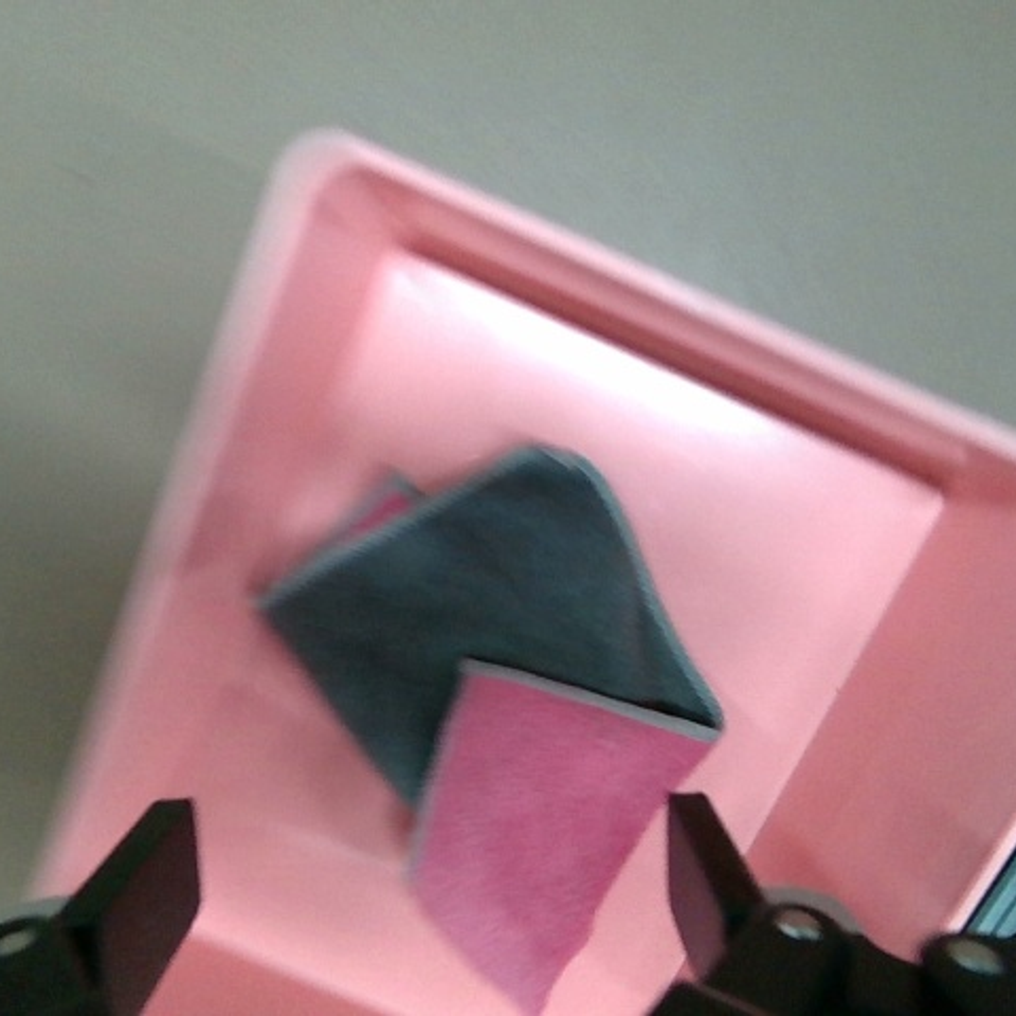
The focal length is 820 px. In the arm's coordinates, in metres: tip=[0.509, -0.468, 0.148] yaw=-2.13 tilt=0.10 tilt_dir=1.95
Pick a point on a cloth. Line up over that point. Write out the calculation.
Cloth: pixel (506, 699)
Spot straight below the gripper: (480, 591)
Gap right in the image ≈ 0.010 m
Gap up in the image ≈ -0.036 m
Image right, in the arm's axes = (cos(yaw), sin(yaw)) = (cos(-2.13), sin(-2.13)) = (-0.531, -0.848)
Image up, in the arm's axes = (-sin(yaw), cos(yaw)) = (0.848, -0.531)
Move = gap right · image right + gap up · image up = 0.010 · (-0.531, -0.848) + (-0.036) · (0.848, -0.531) = (-0.036, 0.011) m
Goal = tip + move = (0.509, -0.468) + (-0.036, 0.011) = (0.473, -0.457) m
Distance to move = √((-0.036)² + 0.011²) = 0.038 m
Lined up already (within 0.02 m)? 0.038 ≥ 0.02, so no
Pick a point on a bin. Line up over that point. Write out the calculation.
Bin: pixel (284, 490)
Spot straight below the gripper: (480, 591)
Gap right in the image ≈ -0.072 m
Gap up in the image ≈ 0.040 m
Image right, in the arm's axes = (cos(yaw), sin(yaw)) = (cos(-2.13), sin(-2.13)) = (-0.531, -0.848)
Image up, in the arm's axes = (-sin(yaw), cos(yaw)) = (0.848, -0.531)
Move = gap right · image right + gap up · image up = -0.072 · (-0.531, -0.848) + 0.040 · (0.848, -0.531) = (0.072, 0.040) m
Goal = tip + move = (0.509, -0.468) + (0.072, 0.040) = (0.581, -0.428) m
Distance to move = √(0.072² + 0.040²) = 0.082 m
Lined up already (within 0.02 m)? 0.082 ≥ 0.02, so no
